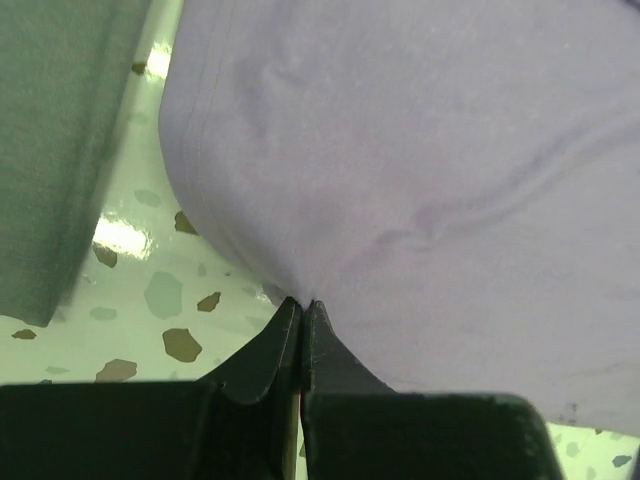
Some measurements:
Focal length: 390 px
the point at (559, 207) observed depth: 23.8 cm
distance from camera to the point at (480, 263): 23.2 cm
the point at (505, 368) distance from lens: 25.3 cm
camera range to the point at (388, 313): 22.3 cm
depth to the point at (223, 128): 17.5 cm
